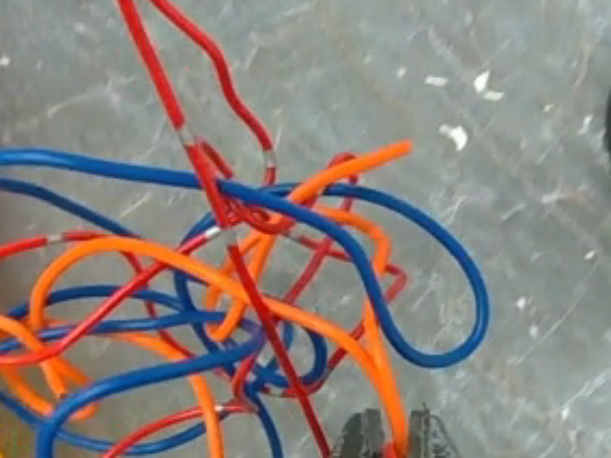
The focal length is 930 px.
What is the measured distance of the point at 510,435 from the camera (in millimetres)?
302

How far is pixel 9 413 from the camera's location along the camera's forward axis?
0.939 ft

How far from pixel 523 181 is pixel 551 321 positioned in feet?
0.172

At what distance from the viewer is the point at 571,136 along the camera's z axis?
1.125ft

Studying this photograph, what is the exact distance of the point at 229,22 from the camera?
13.48 inches

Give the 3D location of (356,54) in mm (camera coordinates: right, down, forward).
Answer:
(20, -62, 344)

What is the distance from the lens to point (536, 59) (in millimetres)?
352

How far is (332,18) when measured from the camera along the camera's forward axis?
1.141 ft

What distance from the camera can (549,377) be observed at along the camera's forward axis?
1.017 ft

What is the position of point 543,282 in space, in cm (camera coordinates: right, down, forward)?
(8.5, 1.9, 32.2)

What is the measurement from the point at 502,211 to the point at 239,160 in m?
0.094

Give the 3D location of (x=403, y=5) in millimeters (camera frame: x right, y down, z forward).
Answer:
(38, -82, 353)

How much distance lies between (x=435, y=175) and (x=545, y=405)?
0.294ft

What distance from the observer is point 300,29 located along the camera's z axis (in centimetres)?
34.5

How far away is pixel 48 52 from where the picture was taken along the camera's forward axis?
0.331 m
